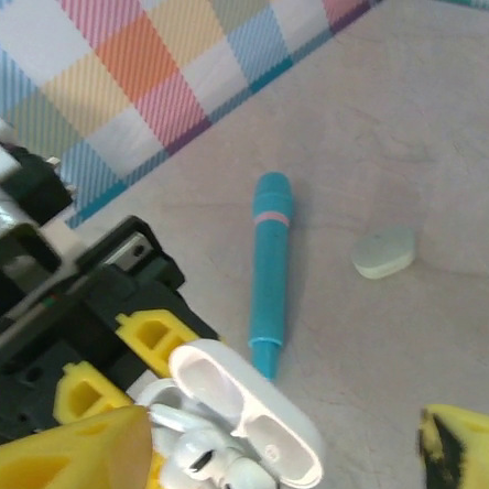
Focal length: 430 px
Prompt: Which horizontal direction should the pale mint case located at (x=383, y=252) be moved so that it is in the centre of the image, not off to one side?
Response: Left

Prompt: If someone dragged the pale mint case located at (x=383, y=252) to the open case located at (x=250, y=423), would that drag bring the object closer to the camera or farther from it?
Response: Closer

Prompt: If the open case located at (x=250, y=423) had to go to where the teal cylinder located at (x=270, y=269) is, what would the move be in the camera's left/right, up/down and forward/back directions?
Response: 0.1 cm to the right, 4.5 cm up, 28.7 cm forward

Prompt: Given a maximum jaw aperture of 10 cm, is the pale mint case located at (x=383, y=252) too wide to be grasped between the jaws? Answer yes or no.
Response: No

Prompt: To drag the pale mint case located at (x=383, y=252) across to the open case located at (x=250, y=423), does it go up or down in the image?
Response: Down

